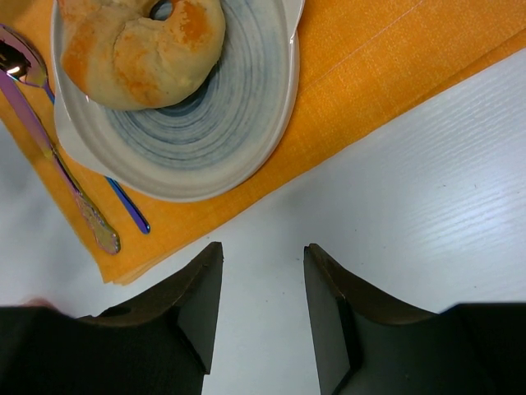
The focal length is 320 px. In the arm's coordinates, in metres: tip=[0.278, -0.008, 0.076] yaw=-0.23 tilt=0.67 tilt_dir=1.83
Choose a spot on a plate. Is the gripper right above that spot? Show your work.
Plate: pixel (186, 151)
Where the gripper would land: (308, 198)
Error right in the picture ≈ -0.090 m
Error up in the picture ≈ 0.032 m
Picture right, in the arm's axes = (cos(yaw), sin(yaw)) = (cos(-0.23), sin(-0.23)) = (0.974, -0.228)
Picture up, in the arm's axes = (-sin(yaw), cos(yaw)) = (0.228, 0.974)
Move = error right × picture right + error up × picture up = -0.090 × (0.974, -0.228) + 0.032 × (0.228, 0.974) = (-0.080, 0.052) m
Target = tip + move = (0.278, -0.008) + (-0.080, 0.052) = (0.198, 0.044) m
Distance to move = √((-0.080)² + 0.052²) = 0.095 m
Lined up (within 0.02 m)? 0.095 ≥ 0.02, so no
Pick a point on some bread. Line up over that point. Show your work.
Bread: pixel (130, 61)
Where the gripper would land: (308, 198)
Error right in the picture ≈ -0.095 m
Error up in the picture ≈ 0.090 m
Picture right, in the arm's axes = (cos(yaw), sin(yaw)) = (cos(-0.23), sin(-0.23)) = (0.974, -0.228)
Picture up, in the arm's axes = (-sin(yaw), cos(yaw)) = (0.228, 0.974)
Move = error right × picture right + error up × picture up = -0.095 × (0.974, -0.228) + 0.090 × (0.228, 0.974) = (-0.072, 0.109) m
Target = tip + move = (0.278, -0.008) + (-0.072, 0.109) = (0.206, 0.101) m
Distance to move = √((-0.072)² + 0.109²) = 0.131 m
Lined up before moving (within 0.02 m)? 0.131 ≥ 0.02, so no
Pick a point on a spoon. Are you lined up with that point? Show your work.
Spoon: pixel (25, 66)
Where the gripper would land: (308, 198)
Error right in the picture ≈ -0.238 m
Error up in the picture ≈ 0.098 m
Picture right, in the arm's axes = (cos(yaw), sin(yaw)) = (cos(-0.23), sin(-0.23)) = (0.974, -0.228)
Picture up, in the arm's axes = (-sin(yaw), cos(yaw)) = (0.228, 0.974)
Move = error right × picture right + error up × picture up = -0.238 × (0.974, -0.228) + 0.098 × (0.228, 0.974) = (-0.209, 0.150) m
Target = tip + move = (0.278, -0.008) + (-0.209, 0.150) = (0.069, 0.142) m
Distance to move = √((-0.209)² + 0.150²) = 0.257 m
Lined up (within 0.02 m)? 0.257 ≥ 0.02, so no
